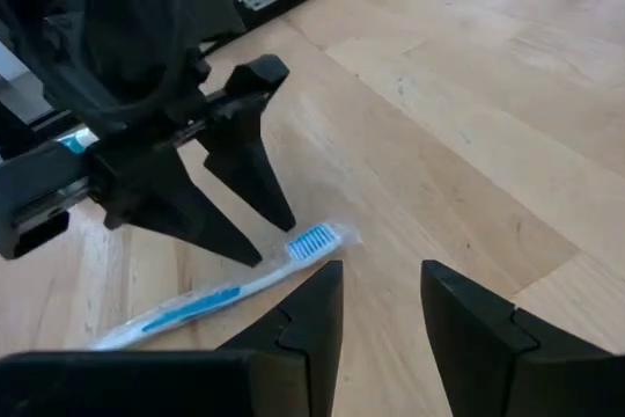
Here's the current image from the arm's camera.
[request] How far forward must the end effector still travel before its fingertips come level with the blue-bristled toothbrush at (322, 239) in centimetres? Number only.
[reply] 9.8
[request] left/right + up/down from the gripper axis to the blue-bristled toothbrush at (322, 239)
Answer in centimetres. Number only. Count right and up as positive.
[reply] (-2.4, -3.5)
